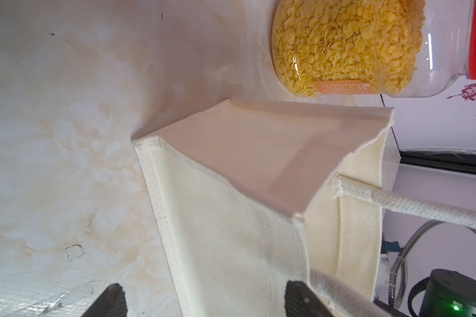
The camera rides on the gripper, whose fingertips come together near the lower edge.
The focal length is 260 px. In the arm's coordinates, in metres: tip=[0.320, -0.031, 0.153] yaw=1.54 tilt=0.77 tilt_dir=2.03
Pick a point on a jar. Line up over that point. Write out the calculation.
Jar: pixel (412, 19)
Going straight down, the gripper lands at: (86, 206)
Offset right in the image ≈ 0.237 m
Offset up in the image ≈ 0.143 m
Image right, in the arm's axes = (cos(yaw), sin(yaw)) = (cos(1.54), sin(1.54)) = (0.031, 1.000)
Image up, in the arm's axes = (-sin(yaw), cos(yaw)) = (-1.000, 0.031)
Move = offset right × image right + offset up × image up = 0.237 × (0.031, 1.000) + 0.143 × (-1.000, 0.031) = (-0.136, 0.241) m
New position = tip + move = (0.320, -0.031) + (-0.136, 0.241) = (0.184, 0.210) m
Distance to move = √((-0.136)² + 0.241²) = 0.277 m
Already lined up (within 0.02 m)? 0.277 ≥ 0.02, so no
